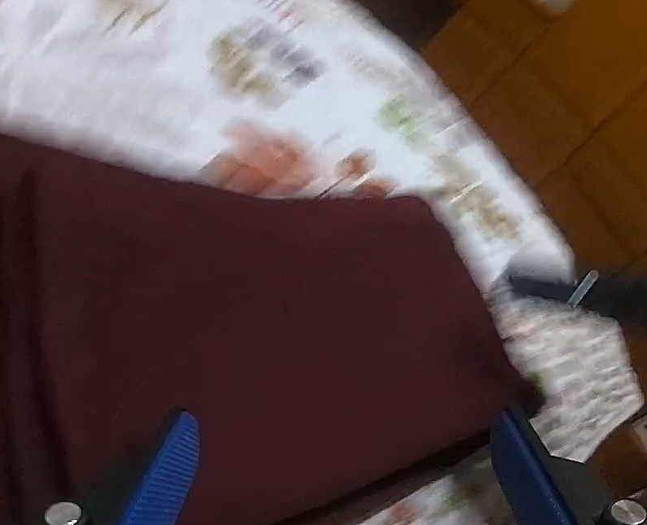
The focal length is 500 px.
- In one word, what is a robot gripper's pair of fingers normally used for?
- Grasping
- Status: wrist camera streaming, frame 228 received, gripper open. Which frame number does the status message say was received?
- Frame 228
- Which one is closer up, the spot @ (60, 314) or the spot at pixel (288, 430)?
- the spot @ (60, 314)
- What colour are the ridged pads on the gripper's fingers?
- Blue
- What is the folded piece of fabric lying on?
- The folded fabric is lying on a white cloth with a floral print.
